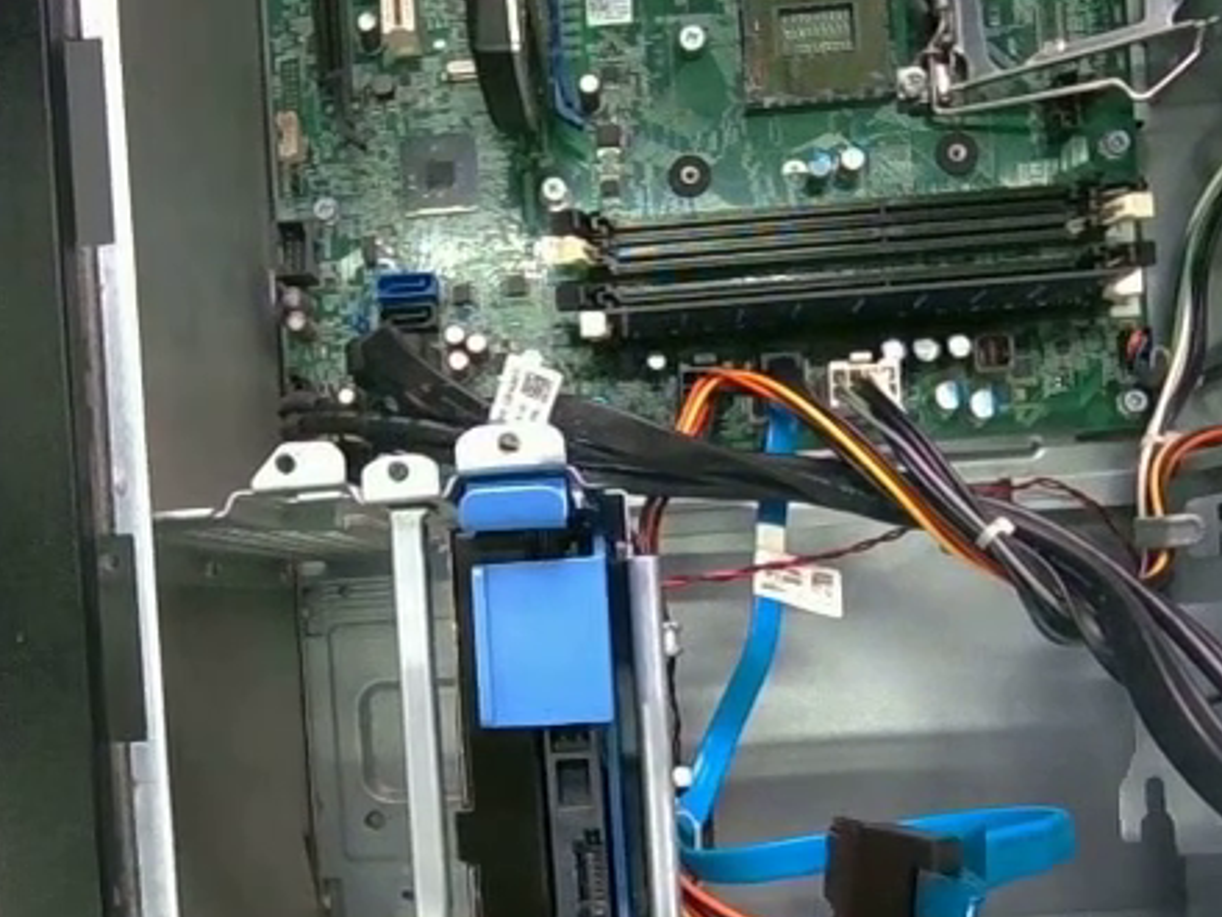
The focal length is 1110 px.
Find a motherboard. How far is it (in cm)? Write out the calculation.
Location: (648, 159)
Endpoints: (276, 184), (1137, 184)
Size in pixels = 1137 − 276 = 861 px
Real size ≈ 24.0 cm
Depth = focal length × real size / size in pixels = 1110 × 24.0 / 861 = 30.9 cm
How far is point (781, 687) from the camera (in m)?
0.330
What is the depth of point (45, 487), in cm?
16.3
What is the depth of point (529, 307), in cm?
31.5
